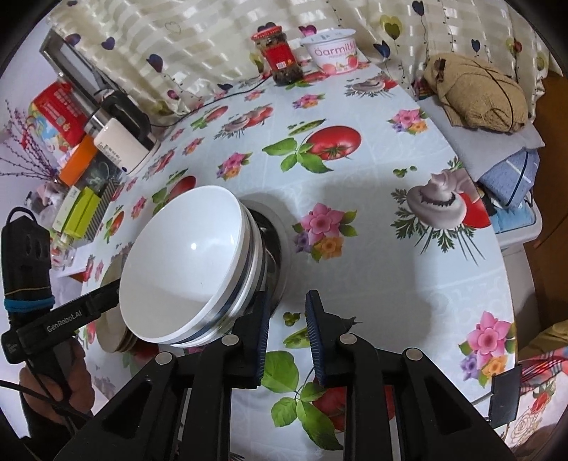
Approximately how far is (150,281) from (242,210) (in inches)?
3.74

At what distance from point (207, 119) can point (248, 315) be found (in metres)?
0.504

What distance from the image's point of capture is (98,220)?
0.481m

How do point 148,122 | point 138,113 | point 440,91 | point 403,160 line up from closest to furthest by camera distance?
1. point 403,160
2. point 440,91
3. point 138,113
4. point 148,122

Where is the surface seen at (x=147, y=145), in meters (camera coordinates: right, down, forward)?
(-0.376, -0.265, 0.478)

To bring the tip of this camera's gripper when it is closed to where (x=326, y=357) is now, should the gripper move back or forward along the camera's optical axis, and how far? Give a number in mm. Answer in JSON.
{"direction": "back", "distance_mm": 58}

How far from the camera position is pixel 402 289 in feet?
0.456

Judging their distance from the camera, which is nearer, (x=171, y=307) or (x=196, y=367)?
(x=196, y=367)

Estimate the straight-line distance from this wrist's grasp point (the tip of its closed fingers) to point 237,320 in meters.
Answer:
0.043

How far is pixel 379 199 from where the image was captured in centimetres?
17.8

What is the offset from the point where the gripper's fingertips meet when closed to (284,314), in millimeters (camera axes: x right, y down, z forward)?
(0, 22, 37)

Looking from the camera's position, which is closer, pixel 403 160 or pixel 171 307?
pixel 171 307

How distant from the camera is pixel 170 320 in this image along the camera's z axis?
0.133 metres

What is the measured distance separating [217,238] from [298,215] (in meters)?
0.082

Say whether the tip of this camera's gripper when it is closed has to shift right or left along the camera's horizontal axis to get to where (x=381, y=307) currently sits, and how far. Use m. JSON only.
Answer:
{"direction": "right", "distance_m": 0.069}

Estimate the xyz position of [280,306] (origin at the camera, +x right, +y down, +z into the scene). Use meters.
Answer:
(-0.002, 0.053, 0.171)

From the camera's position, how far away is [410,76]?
15.28 inches

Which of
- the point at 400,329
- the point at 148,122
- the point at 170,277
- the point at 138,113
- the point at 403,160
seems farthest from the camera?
the point at 148,122

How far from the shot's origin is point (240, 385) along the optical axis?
6.5cm

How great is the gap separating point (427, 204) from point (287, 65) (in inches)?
14.86

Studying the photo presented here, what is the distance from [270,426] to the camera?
0.411ft

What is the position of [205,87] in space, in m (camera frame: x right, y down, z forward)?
(-0.221, -0.433, 0.475)

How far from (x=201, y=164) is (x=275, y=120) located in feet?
0.463

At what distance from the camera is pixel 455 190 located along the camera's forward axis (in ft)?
0.480

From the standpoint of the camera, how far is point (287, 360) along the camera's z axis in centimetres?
14.8

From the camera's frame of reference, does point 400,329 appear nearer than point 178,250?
Yes

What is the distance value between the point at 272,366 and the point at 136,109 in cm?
59.2
